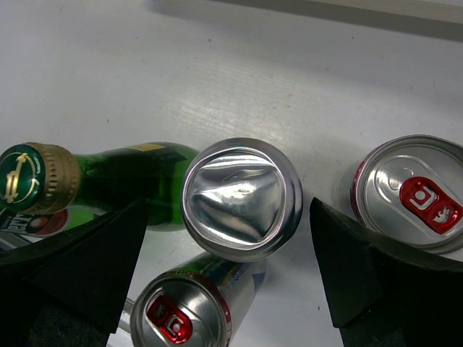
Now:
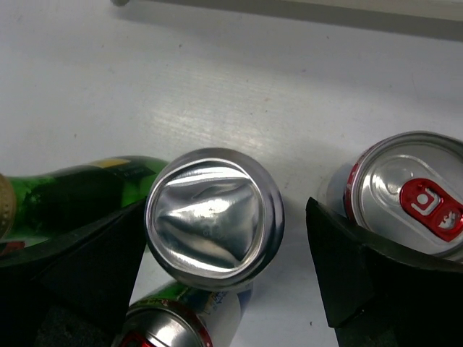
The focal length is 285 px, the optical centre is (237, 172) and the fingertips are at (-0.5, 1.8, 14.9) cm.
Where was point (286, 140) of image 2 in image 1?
[305, 135]
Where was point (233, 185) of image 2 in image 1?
[260, 171]
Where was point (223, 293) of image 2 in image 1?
[241, 271]
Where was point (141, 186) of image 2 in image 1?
[175, 169]
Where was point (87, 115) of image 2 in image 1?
[120, 102]
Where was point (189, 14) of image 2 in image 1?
[219, 9]
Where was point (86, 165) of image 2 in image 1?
[128, 148]
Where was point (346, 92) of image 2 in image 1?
[365, 92]
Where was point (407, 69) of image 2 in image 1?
[426, 73]
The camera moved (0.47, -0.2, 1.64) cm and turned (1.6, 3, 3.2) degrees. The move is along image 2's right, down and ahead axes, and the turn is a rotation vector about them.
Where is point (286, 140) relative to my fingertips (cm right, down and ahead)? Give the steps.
Match in image 1: (305, 135)
Lens distortion: small
Corrected for the turn = (305, 135) rotated by (-1.6, -3, -3.2) degrees = (287, 140)
Disparity in x = 287 - 286 = 1 px, too small to triangulate
Estimated depth: about 24.9 cm
Right of the camera = (x - centre x) * depth / focal length = (286 - 237) * 24.9 / 285 = 4.3 cm
Down from the camera = (y - centre y) * depth / focal length = (140 - 172) * 24.9 / 285 = -2.8 cm
Offset = (right, down, depth) - fingertips = (4.3, -2.8, 24.9) - (-0.5, 1.8, 14.9) = (4.8, -4.6, 10.0) cm
If I closed now, would that point be between the fingertips? no
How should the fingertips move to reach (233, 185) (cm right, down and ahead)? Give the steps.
Match in image 1: (260, 171)
Lens distortion: small
Corrected for the turn = (260, 171) rotated by (-1.6, -3, -3.2) degrees = (245, 178)
Disparity in x = 245 - 233 = 12 px
Pixels from centre = 245 - 237 = 8 px
Depth = (focal length * move right - pixels from centre * move ahead) / disparity = (285 * 0.47 - 8 * 1.64) / 12 = (133.95 - 13.12) / 12 = 120.83 / 12 = 10.1 cm
Right of the camera = (x - centre x) * depth / focal length = (233 - 237) * 10.1 / 285 = -0.1 cm
Down from the camera = (y - centre y) * depth / focal length = (185 - 172) * 10.1 / 285 = 0.5 cm
Offset = (right, down, depth) - fingertips = (-0.1, 0.5, 10.1) - (-0.5, 1.8, 14.9) = (0.4, -1.3, -4.8) cm
If I closed now, would that point be between the fingertips? no
